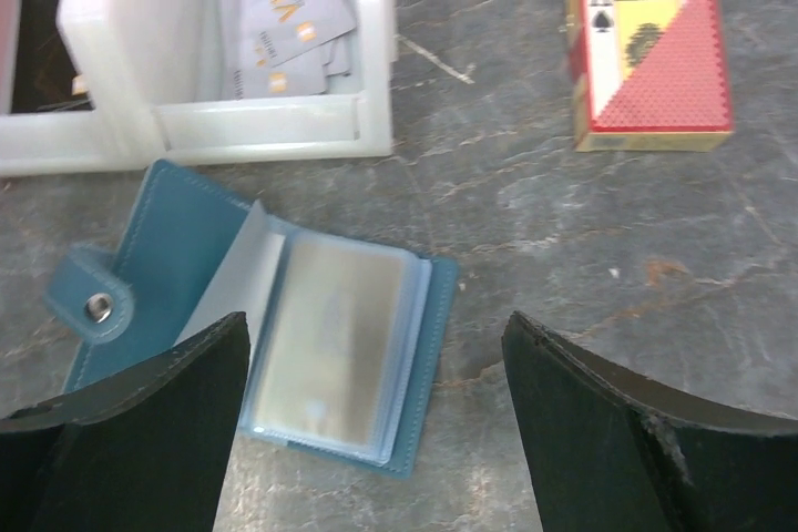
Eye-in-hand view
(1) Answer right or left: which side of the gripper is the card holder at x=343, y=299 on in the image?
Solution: left
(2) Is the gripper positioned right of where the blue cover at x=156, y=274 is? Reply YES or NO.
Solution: YES
